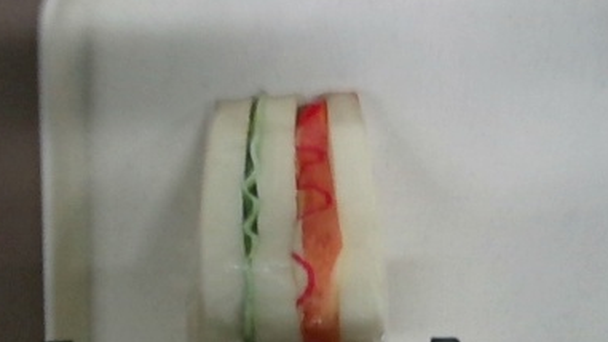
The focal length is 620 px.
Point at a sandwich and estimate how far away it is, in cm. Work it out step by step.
Location: (292, 270)
Endpoints: (200, 285), (383, 285)
Apparent span = 383 - 200 = 183 px
Actual span: about 4.6 cm
Distance = focal length * actual span / apparent span = 620 * 4.6 / 183 = 15.6 cm
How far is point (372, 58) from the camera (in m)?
0.209
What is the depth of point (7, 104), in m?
0.198
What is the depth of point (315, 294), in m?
0.153
